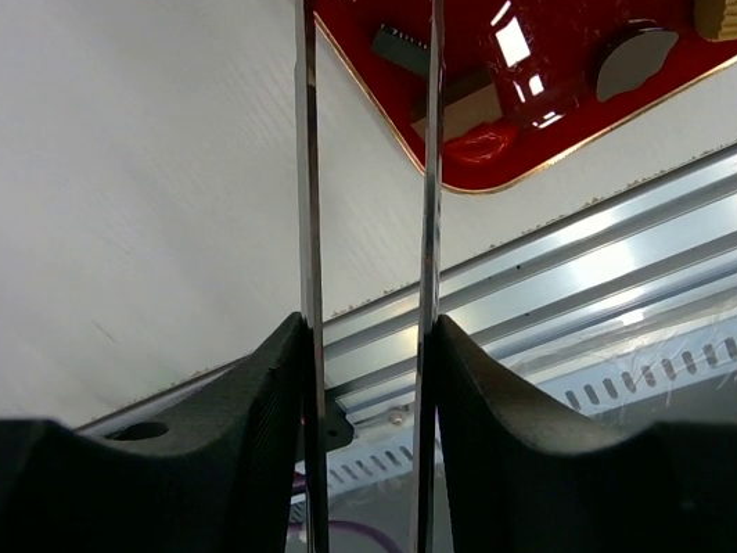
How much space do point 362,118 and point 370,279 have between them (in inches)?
3.35

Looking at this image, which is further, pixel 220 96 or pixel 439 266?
pixel 439 266

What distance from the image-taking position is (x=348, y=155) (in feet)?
0.807

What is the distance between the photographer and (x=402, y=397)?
32.8 centimetres

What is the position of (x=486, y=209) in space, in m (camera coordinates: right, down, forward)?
(0.056, -0.031, 0.254)

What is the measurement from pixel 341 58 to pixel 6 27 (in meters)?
0.147

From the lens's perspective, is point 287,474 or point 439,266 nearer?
point 287,474

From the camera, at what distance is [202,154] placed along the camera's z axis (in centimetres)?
25.2

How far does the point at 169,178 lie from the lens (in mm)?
261

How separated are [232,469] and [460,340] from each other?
0.222ft

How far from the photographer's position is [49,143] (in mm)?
257

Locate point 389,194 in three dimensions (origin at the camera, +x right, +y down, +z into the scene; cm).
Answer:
(1.0, -3.8, 25.5)

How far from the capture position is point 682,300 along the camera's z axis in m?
0.271

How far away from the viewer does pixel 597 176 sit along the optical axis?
0.240m

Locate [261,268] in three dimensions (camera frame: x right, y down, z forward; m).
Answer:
(-0.056, -0.004, 0.286)

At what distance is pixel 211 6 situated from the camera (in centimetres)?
21.5

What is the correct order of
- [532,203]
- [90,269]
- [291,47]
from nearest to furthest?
[291,47]
[532,203]
[90,269]

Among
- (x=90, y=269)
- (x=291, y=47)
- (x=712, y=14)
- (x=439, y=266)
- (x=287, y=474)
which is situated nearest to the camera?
(x=287, y=474)

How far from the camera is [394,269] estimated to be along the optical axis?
0.914ft

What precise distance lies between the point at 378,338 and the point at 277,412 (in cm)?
21.3

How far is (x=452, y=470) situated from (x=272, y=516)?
0.036 metres

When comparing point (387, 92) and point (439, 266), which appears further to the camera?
point (439, 266)

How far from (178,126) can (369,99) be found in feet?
0.290
